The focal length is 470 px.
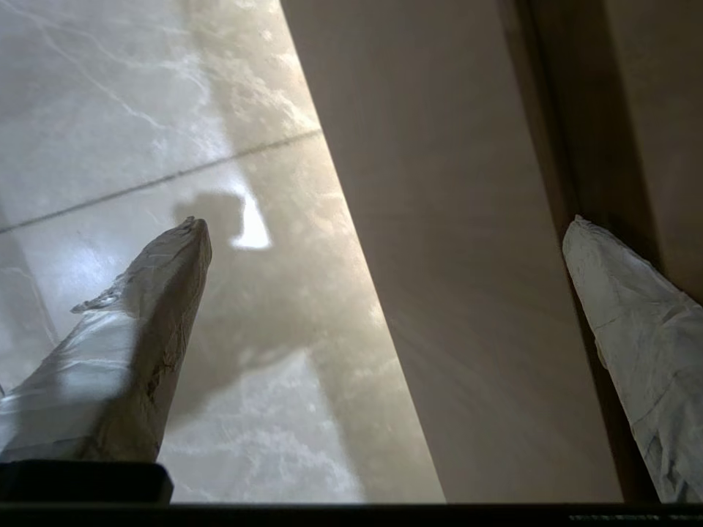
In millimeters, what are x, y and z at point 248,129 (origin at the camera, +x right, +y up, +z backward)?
(-124, 161, -569)

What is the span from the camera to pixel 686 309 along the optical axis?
3.23 inches

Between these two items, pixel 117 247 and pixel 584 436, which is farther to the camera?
pixel 117 247

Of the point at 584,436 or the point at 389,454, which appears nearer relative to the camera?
the point at 584,436

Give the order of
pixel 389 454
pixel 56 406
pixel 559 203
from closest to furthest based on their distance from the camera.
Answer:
pixel 56 406
pixel 559 203
pixel 389 454

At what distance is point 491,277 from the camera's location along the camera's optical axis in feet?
0.528

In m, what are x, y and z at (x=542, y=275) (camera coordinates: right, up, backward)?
(0.053, -0.003, -0.130)

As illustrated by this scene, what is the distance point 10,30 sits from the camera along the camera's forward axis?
50.6 cm

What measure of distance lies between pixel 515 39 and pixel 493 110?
17 millimetres

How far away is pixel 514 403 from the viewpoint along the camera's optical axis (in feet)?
0.588

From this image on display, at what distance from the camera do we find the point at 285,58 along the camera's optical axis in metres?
0.571

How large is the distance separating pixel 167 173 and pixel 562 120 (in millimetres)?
518

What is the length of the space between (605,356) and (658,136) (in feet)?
0.150

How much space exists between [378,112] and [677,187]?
14.4 cm

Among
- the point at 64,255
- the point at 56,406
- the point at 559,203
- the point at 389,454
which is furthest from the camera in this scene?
the point at 389,454

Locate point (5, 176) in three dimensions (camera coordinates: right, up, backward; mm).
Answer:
(-384, 96, -518)

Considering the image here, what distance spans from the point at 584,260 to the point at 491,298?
0.064m

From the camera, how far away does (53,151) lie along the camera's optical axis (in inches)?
20.71

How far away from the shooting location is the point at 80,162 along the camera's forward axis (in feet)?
1.748

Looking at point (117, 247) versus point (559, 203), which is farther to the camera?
point (117, 247)

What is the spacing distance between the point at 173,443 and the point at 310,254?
0.293 m

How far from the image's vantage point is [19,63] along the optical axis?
51.1 cm

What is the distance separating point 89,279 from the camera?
54.6cm
